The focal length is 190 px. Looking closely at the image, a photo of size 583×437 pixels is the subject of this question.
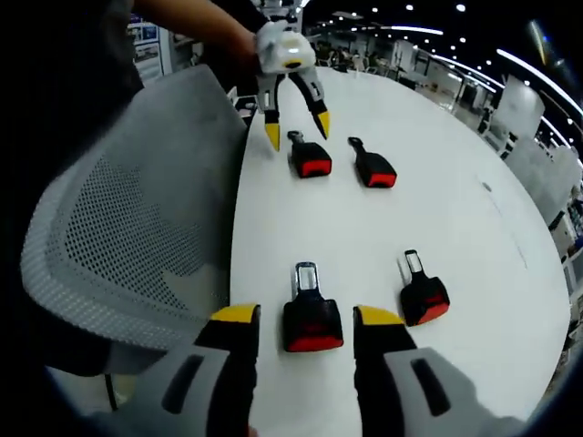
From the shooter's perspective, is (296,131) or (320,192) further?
(296,131)

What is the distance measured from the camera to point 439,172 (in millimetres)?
330

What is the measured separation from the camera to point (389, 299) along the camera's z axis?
177 mm

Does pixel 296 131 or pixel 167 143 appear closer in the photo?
pixel 167 143

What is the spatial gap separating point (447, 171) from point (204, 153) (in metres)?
0.493

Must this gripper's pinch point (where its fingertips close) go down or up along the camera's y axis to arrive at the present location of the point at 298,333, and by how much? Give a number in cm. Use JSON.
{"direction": "down", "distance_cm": 2.6}

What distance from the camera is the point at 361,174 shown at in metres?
0.286

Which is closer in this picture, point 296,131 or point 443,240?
point 443,240

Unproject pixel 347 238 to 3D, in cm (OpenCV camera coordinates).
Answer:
(5.9, 1.9, 22.2)

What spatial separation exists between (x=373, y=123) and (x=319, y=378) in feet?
1.803

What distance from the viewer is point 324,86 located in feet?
2.239

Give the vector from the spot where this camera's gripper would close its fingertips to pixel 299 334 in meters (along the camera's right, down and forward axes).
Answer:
(-0.003, 0.026, 0.009)

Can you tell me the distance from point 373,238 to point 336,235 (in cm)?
4.6

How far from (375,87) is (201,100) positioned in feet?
3.255

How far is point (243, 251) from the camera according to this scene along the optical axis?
0.208 metres

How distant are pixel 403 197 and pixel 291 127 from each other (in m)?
0.279

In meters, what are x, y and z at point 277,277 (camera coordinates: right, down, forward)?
(-0.021, 0.056, 0.192)

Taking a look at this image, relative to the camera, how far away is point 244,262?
0.200m

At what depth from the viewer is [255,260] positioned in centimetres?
20.2

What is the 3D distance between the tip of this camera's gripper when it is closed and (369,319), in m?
0.053

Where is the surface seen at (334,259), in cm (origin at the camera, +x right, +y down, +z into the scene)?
(4.1, 3.9, 20.6)

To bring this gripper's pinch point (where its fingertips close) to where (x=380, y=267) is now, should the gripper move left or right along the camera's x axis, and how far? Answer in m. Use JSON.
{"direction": "right", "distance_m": 0.089}

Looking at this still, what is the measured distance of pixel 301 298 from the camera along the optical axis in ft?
0.538

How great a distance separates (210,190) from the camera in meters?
0.238

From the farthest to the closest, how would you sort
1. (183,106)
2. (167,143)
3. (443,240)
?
1. (443,240)
2. (183,106)
3. (167,143)

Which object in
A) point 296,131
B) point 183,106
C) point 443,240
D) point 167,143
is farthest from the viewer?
point 296,131

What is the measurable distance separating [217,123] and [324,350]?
363 mm
